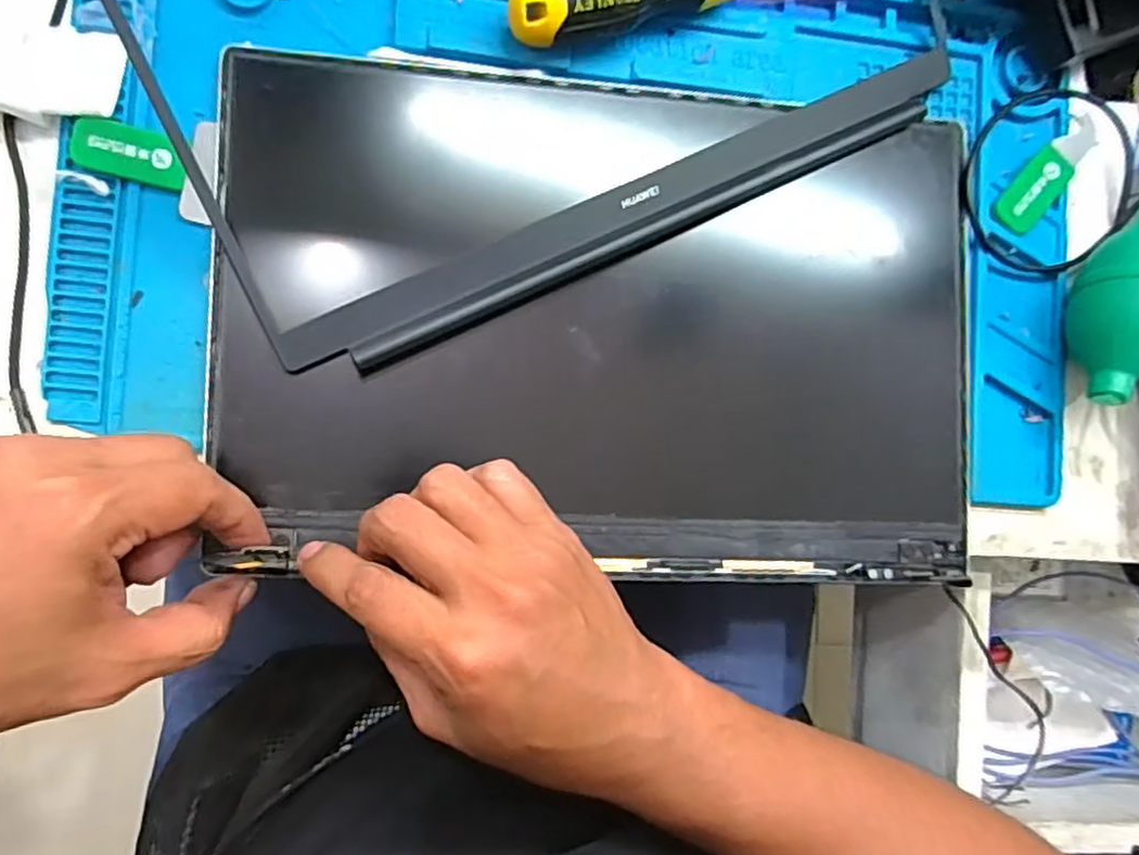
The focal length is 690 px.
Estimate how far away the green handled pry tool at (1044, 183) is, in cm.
35.0
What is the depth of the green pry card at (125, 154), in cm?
29.6
